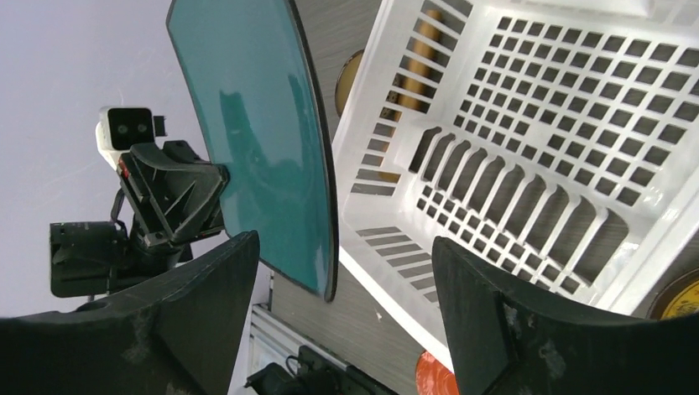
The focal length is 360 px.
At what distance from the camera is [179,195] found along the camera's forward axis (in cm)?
31.4

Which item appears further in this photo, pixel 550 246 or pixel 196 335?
pixel 550 246

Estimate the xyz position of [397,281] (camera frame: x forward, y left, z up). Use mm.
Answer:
(380, -50, -88)

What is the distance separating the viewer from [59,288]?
1.093ft

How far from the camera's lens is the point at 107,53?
62.7 cm

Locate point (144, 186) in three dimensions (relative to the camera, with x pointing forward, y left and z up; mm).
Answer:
(320, 182, 10)

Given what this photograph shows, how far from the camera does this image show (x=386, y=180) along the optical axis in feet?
1.622

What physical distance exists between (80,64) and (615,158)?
77.0cm

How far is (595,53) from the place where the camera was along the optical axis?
0.345m

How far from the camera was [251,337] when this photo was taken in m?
0.860

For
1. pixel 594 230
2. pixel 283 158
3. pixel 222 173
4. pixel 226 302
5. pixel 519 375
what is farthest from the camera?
pixel 594 230

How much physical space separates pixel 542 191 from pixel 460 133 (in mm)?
119

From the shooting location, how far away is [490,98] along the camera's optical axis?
42.1 cm

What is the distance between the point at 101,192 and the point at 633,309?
75.1cm

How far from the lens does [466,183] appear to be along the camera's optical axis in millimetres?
446

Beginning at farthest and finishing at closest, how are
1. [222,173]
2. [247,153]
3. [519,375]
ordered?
[222,173], [247,153], [519,375]

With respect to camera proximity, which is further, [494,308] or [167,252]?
[167,252]

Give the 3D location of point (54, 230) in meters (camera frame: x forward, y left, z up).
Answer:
(0.330, 0.271, -0.030)

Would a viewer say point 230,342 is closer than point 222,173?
Yes

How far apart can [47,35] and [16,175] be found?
0.227 meters

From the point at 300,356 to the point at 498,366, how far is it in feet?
2.219

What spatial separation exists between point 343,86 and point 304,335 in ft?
1.547

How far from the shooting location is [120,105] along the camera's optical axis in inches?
25.47
